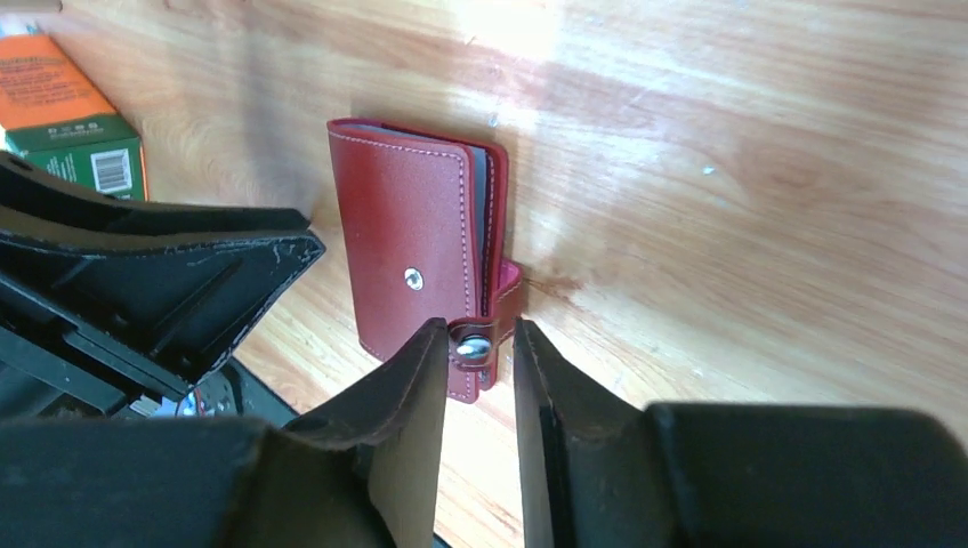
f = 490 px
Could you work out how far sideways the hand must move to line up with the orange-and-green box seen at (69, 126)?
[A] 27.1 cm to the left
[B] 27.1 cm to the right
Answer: A
